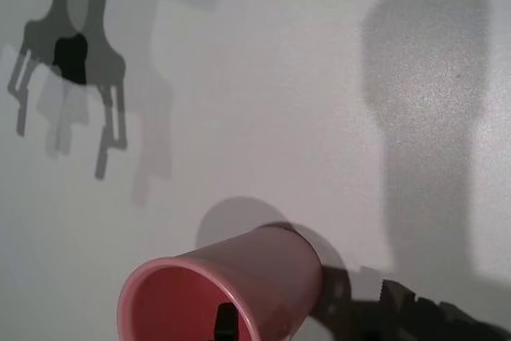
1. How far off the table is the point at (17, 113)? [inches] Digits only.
0.0
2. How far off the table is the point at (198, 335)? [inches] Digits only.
1.9
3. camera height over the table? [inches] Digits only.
7.9
